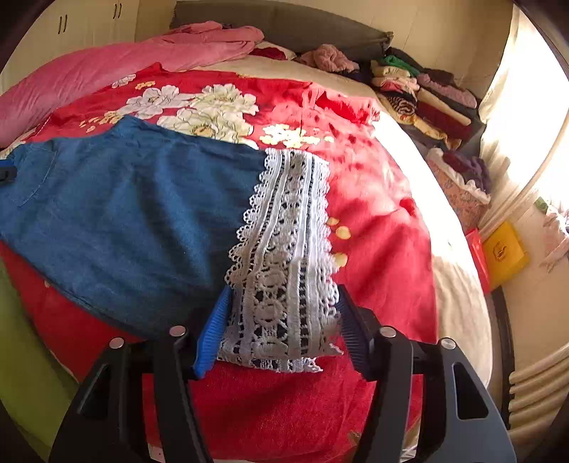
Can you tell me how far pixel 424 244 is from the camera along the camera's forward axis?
0.224 m

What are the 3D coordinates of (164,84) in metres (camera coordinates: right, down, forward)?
(-0.267, -0.339, 0.354)

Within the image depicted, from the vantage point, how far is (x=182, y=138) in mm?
235

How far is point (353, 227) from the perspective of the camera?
0.211 metres

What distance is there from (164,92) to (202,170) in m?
0.336

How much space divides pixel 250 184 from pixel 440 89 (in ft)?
5.966

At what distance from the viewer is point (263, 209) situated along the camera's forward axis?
180 millimetres

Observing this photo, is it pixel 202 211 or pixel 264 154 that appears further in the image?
pixel 264 154

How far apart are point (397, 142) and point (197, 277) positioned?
55.7 centimetres

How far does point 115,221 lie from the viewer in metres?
0.150

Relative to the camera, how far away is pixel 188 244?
15.5 cm

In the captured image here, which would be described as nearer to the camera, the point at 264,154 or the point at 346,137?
the point at 264,154

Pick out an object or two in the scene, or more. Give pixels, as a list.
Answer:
- green cloth (25, 342)
- white lace hem (285, 256)

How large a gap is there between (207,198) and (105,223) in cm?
9.9

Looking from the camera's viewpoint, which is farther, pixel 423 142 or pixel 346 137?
pixel 423 142

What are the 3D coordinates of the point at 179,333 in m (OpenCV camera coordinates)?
(-0.040, 0.038, 0.072)

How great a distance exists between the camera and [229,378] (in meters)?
0.112

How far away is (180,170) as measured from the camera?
0.648 ft
